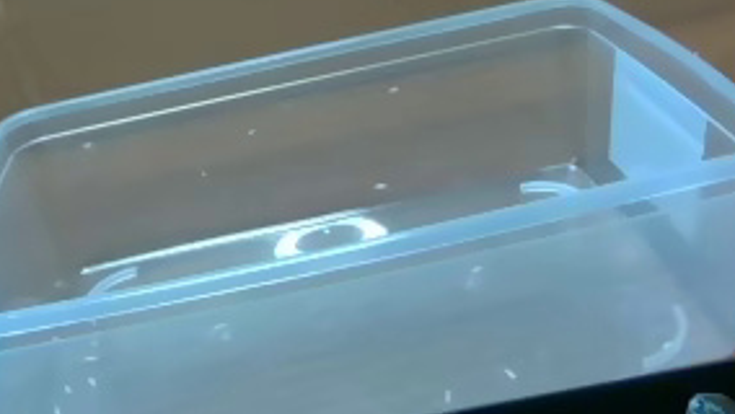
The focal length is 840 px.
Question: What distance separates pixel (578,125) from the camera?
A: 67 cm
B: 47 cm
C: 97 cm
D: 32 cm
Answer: B: 47 cm

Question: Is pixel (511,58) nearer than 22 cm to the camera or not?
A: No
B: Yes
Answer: A: No

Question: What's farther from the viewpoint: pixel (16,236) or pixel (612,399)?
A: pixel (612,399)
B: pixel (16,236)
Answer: B: pixel (16,236)

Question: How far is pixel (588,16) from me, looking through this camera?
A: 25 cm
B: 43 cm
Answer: B: 43 cm

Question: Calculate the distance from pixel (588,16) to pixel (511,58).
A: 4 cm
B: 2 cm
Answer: A: 4 cm

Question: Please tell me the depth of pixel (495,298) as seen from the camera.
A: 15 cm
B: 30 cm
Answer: B: 30 cm

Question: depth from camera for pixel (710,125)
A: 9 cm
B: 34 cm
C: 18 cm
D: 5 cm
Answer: B: 34 cm

